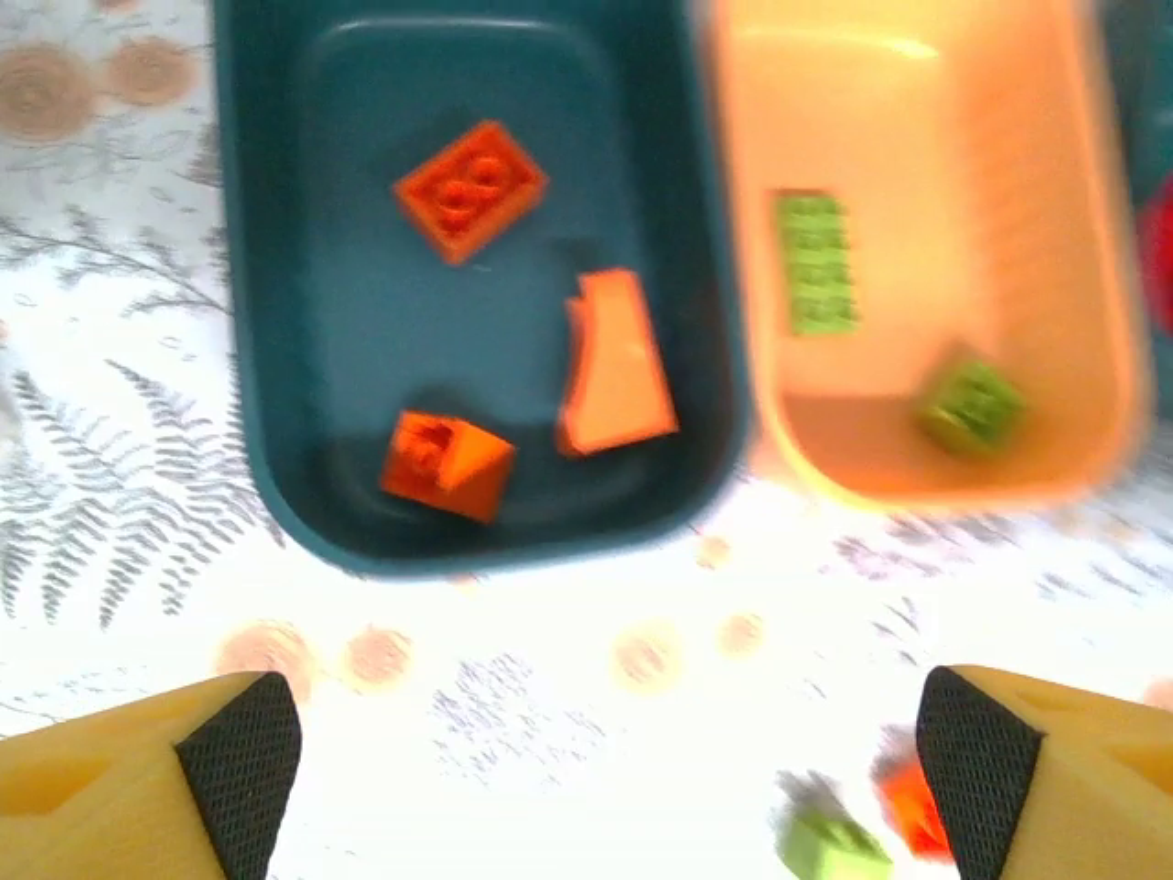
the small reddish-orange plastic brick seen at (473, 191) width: 52 mm
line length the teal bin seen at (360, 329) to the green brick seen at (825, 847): 268 mm
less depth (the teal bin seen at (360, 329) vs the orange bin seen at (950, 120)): the teal bin
